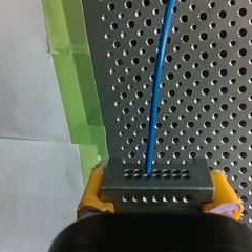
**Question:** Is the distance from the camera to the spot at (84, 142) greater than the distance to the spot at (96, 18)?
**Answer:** Yep.

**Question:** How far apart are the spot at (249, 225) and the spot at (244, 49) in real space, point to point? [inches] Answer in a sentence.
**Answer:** It comes to 8.8 inches.

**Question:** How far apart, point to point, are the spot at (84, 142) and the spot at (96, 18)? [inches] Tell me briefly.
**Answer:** Straight line: 6.3 inches.

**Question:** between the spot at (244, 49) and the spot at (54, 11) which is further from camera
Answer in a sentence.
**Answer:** The more distant is the spot at (54, 11).

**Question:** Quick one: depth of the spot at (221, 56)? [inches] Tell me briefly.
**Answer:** Roughly 13.4 inches from the viewpoint.

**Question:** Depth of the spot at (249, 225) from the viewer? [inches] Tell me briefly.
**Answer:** Roughly 15.6 inches.

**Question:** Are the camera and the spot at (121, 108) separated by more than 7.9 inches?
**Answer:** Yep.

